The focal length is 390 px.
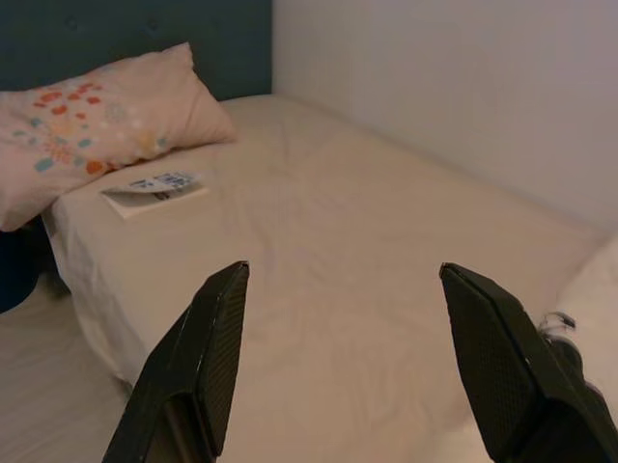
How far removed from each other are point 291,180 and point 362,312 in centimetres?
41.9

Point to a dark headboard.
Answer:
(117, 33)

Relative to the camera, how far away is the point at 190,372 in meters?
0.069

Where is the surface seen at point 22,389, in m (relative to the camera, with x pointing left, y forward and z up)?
(0.672, 0.921, -0.380)

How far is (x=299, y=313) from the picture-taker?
535mm

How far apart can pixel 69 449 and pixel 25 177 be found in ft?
1.880

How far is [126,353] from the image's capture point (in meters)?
0.608

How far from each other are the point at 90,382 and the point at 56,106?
2.163 feet

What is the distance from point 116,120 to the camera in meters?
0.948

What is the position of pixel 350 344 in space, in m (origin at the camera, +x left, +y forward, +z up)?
(-0.052, 0.496, -0.148)

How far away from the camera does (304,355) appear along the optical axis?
18.78 inches

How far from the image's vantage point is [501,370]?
0.254 ft

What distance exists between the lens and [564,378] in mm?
68

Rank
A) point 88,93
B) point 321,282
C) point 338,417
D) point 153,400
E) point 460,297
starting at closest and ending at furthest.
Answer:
point 153,400 → point 460,297 → point 338,417 → point 321,282 → point 88,93

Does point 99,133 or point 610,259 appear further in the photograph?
point 99,133

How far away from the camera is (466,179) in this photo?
868 millimetres

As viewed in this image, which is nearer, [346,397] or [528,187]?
[346,397]

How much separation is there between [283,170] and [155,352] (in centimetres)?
88.2
